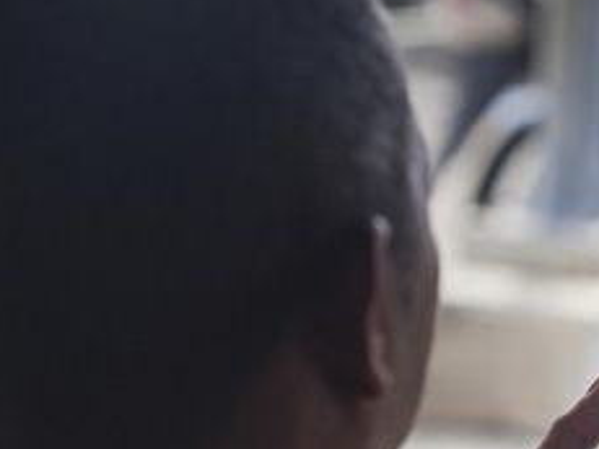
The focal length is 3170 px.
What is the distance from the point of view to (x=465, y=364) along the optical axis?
24.0 ft

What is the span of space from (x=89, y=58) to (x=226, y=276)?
0.11 m

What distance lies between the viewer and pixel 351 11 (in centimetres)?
134

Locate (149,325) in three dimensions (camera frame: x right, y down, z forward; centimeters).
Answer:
(-6, 4, 130)

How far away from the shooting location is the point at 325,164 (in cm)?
130

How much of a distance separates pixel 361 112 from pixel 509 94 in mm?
7628

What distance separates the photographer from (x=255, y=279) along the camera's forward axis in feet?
4.24

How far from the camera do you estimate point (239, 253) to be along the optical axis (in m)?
1.29

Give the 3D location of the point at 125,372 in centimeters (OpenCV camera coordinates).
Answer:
(-7, 6, 131)

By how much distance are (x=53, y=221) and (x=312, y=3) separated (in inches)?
5.6

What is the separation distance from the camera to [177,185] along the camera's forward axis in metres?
1.29

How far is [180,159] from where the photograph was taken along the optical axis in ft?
4.22

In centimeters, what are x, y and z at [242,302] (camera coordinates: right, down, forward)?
(-2, 3, 129)

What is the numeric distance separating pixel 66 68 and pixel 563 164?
6.65 meters

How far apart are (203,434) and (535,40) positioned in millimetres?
7690

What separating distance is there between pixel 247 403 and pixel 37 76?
16cm

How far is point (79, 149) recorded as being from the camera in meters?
1.30

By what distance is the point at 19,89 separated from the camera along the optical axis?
52.0 inches
